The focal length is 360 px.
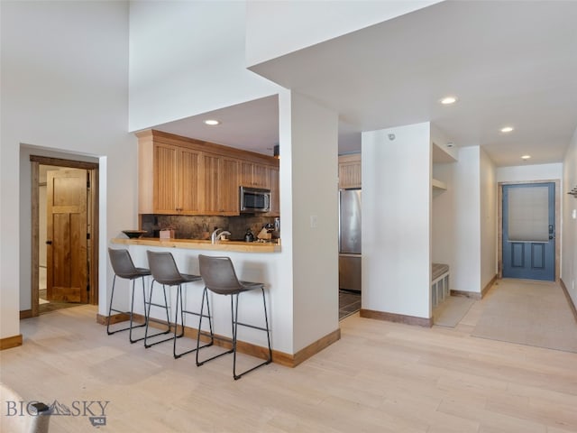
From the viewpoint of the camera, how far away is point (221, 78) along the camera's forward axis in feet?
11.6

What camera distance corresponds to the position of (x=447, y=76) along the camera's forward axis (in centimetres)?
271

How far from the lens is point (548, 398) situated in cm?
252

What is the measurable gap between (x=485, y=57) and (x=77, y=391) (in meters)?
3.73

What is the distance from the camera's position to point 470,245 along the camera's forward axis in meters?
5.69

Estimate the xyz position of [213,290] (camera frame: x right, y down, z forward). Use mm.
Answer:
(-632, 617, 2992)

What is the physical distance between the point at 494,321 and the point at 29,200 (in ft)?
19.8

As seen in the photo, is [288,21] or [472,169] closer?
[288,21]

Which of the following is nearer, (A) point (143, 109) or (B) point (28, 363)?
(B) point (28, 363)

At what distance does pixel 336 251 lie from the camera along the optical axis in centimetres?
371

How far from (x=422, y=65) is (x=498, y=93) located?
42.6 inches

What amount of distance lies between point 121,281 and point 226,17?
328 centimetres

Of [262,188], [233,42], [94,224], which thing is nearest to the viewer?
[233,42]

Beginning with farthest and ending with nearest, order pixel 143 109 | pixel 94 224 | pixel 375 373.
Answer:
pixel 94 224, pixel 143 109, pixel 375 373

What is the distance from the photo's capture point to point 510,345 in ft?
11.7

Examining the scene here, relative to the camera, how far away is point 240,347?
3.38 m

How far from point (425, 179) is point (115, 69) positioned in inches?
158

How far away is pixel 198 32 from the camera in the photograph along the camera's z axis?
3.78m

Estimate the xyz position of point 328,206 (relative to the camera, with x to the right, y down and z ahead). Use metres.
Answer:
(0.40, -0.10, 3.57)

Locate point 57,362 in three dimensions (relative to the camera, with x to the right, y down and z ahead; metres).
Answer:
(-2.04, 1.29, 3.15)

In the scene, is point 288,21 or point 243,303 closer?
point 288,21

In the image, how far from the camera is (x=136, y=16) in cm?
450

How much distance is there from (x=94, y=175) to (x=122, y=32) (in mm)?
2000
